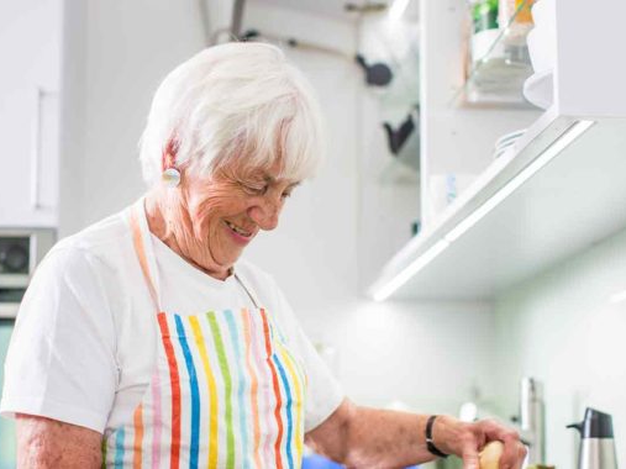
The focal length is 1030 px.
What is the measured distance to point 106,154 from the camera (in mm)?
3153

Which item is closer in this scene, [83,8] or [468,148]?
[468,148]

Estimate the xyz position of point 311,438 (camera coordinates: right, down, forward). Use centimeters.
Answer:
(0, 36, 182)

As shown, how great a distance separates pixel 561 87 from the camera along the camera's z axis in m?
1.19

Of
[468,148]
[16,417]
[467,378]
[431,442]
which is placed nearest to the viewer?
[16,417]

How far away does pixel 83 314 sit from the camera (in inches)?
53.7

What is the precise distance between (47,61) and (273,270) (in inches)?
36.6

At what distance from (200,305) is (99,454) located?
0.29 m

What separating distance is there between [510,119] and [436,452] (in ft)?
2.81

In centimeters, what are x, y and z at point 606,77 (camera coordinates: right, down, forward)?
(34, -18, 120)

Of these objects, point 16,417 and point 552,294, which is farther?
point 552,294

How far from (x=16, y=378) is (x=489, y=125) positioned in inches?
49.6

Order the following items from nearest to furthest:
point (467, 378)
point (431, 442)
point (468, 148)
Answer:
1. point (431, 442)
2. point (468, 148)
3. point (467, 378)

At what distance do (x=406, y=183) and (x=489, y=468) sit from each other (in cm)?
174

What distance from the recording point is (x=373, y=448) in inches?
69.5

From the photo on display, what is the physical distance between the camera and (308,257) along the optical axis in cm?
317

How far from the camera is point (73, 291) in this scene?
1370 millimetres

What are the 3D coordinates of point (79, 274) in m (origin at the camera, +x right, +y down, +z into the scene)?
(-0.32, 0.05, 1.39)

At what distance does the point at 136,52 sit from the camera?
3.24 meters

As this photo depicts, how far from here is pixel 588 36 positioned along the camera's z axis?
1.21 metres

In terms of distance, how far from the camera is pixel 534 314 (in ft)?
8.76

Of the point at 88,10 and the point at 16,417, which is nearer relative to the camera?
the point at 16,417

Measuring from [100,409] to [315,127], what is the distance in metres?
0.51
